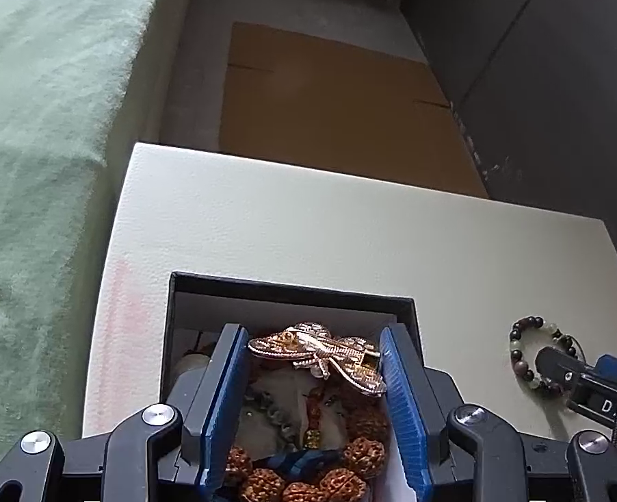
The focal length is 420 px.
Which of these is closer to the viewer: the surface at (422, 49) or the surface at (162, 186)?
The surface at (162, 186), I think.
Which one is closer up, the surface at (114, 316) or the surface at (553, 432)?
The surface at (114, 316) is in front.
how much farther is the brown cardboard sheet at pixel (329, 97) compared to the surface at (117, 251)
80.3 centimeters.
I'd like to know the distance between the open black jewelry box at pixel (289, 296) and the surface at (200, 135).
My estimate is 74.0 centimeters.
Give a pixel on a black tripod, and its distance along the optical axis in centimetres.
I'd need a view that shows the black tripod, and this one doesn't.
